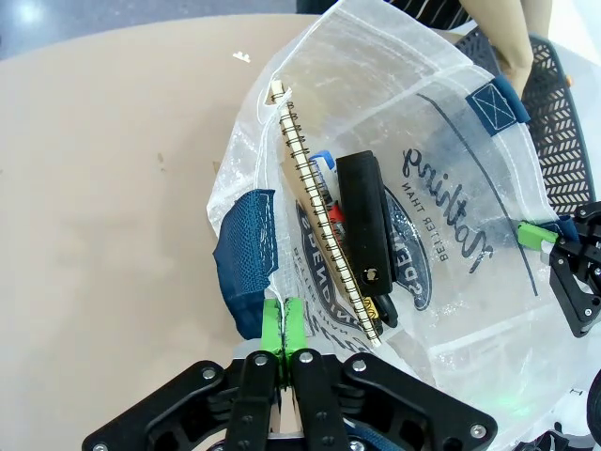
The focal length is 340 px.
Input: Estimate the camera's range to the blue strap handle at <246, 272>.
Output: 150 mm
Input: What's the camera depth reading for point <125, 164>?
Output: 314 mm
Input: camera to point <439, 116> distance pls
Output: 240 mm
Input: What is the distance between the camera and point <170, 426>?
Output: 81 mm
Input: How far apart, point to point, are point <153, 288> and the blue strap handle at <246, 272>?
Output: 210 mm
